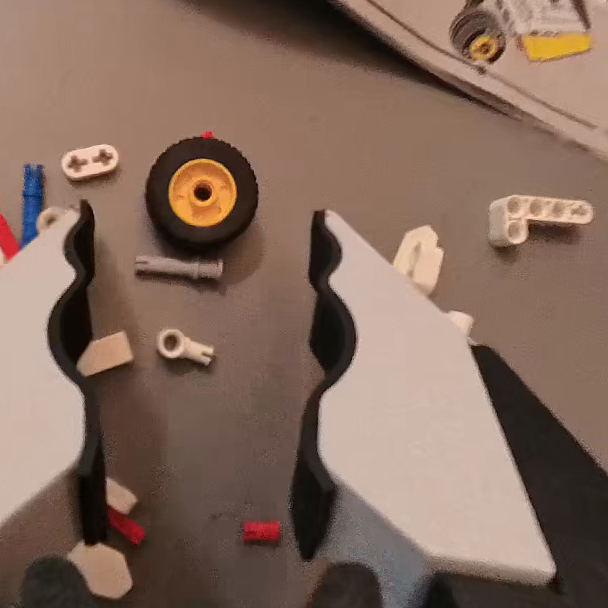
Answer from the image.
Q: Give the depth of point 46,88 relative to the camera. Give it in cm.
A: 14.9 cm.
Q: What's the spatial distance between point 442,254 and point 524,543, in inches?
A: 5.1 in.
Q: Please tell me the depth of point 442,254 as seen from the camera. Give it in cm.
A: 19.2 cm.
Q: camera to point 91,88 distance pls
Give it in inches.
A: 6.0 in.
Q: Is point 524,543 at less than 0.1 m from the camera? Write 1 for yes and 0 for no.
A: 1
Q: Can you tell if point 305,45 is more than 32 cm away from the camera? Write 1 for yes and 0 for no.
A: 0
